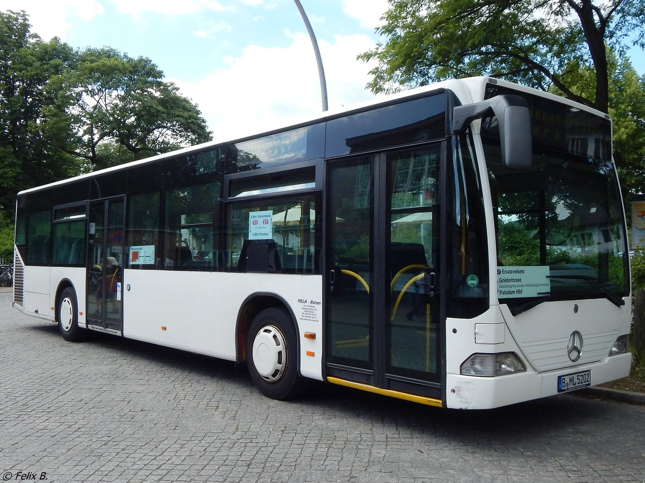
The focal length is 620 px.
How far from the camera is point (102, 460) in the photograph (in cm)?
489

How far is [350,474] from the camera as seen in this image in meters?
4.52

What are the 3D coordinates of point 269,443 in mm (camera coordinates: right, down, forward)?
(-458, 1749, 5320)

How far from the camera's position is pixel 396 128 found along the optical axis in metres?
5.61

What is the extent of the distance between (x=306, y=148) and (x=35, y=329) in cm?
1005

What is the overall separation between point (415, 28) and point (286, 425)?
8.16 metres

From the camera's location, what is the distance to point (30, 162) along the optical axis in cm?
3503

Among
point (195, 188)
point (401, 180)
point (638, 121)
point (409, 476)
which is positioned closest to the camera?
point (409, 476)

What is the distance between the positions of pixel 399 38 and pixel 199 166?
5690mm

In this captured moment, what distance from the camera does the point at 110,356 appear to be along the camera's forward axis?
1019 centimetres

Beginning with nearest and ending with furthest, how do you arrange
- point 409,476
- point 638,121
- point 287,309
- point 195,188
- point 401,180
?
point 409,476
point 401,180
point 287,309
point 195,188
point 638,121

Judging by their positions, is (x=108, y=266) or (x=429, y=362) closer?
(x=429, y=362)

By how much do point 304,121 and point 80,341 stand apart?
750cm

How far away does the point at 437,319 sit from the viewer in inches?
200

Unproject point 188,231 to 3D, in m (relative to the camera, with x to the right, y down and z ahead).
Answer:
(-1.82, -0.14, 8.34)

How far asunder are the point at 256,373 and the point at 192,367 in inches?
95.2

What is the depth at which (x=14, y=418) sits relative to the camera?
20.3ft

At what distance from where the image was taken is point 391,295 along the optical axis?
551 cm

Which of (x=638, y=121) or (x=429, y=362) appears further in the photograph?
(x=638, y=121)

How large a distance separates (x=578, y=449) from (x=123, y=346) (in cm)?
848

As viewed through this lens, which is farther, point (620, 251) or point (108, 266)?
point (108, 266)

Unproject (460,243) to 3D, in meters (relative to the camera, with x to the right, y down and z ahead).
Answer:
(1.12, 0.02, 4.96)

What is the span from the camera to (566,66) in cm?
1195
